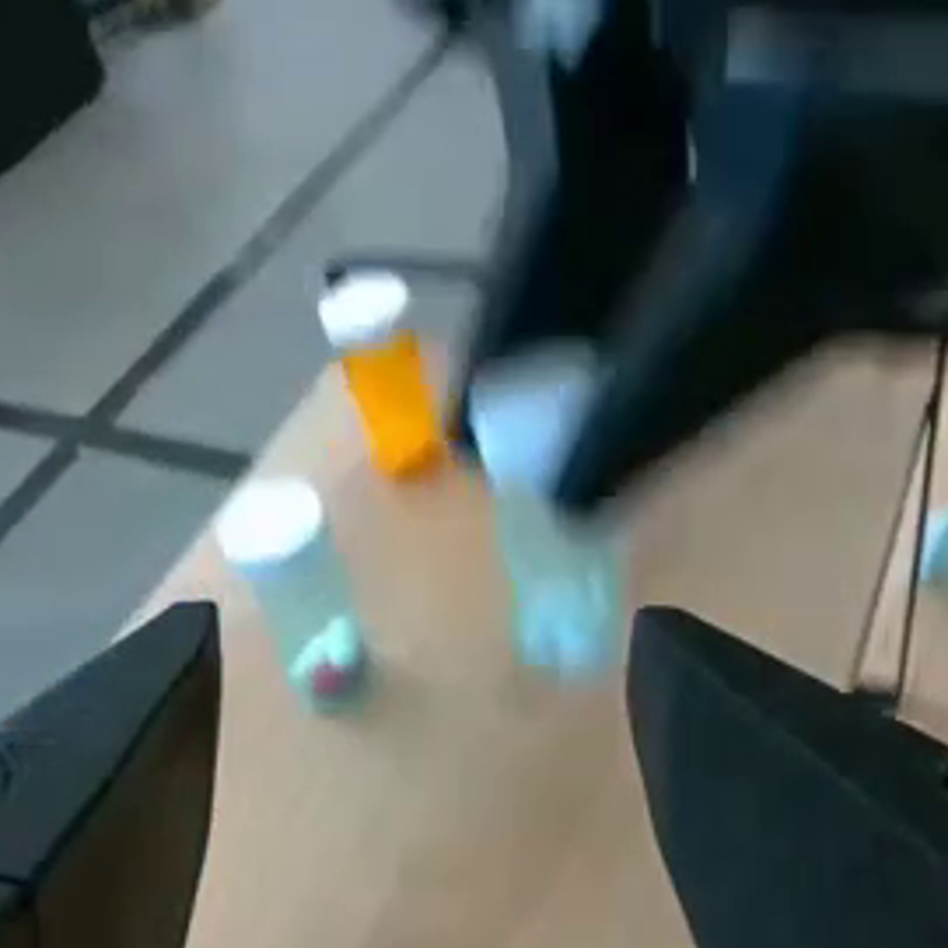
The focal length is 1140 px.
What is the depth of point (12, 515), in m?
2.069
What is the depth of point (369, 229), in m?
2.515
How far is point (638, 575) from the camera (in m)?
0.305
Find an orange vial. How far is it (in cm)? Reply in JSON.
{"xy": [362, 302], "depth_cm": 33.0}
